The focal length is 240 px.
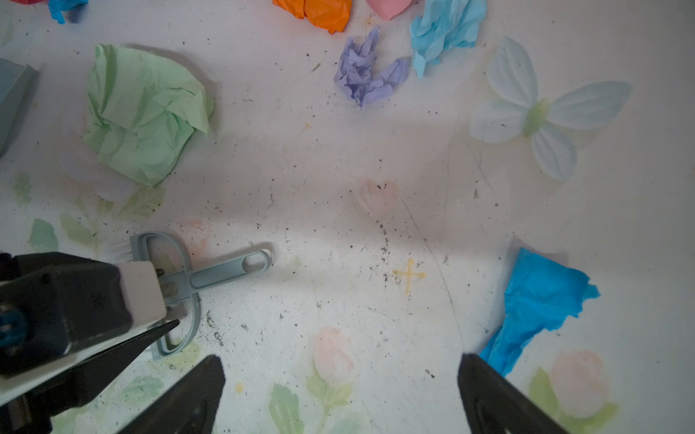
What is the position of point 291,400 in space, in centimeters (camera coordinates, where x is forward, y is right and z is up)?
(20.6, -4.2, -13.5)

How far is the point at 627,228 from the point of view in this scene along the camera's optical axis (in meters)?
0.181

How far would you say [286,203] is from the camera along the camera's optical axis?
0.216 meters

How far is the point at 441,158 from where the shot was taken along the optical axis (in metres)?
0.201

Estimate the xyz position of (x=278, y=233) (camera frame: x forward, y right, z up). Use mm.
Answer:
(215, -55, -3)

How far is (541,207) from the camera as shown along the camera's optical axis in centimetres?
18.9

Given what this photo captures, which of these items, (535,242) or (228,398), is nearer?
(535,242)

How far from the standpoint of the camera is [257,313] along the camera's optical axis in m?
0.214

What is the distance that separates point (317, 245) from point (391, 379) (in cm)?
11.8

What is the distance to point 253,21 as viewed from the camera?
230 millimetres

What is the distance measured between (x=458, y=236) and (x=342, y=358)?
134 mm

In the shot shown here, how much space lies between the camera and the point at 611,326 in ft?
0.587

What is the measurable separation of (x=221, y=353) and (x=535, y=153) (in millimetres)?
305

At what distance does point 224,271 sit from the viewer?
0.719ft

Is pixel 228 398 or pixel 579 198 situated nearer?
pixel 579 198
